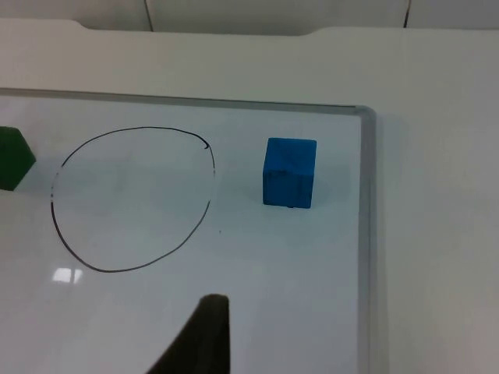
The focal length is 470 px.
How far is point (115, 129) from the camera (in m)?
0.58
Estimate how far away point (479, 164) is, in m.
0.51
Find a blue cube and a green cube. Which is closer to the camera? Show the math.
Blue cube: pixel (288, 171), depth ~ 44.2 cm
Green cube: pixel (15, 159), depth ~ 52.1 cm
Depths: 44.2 < 52.1
Closer to the camera: blue cube
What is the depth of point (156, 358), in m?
0.39
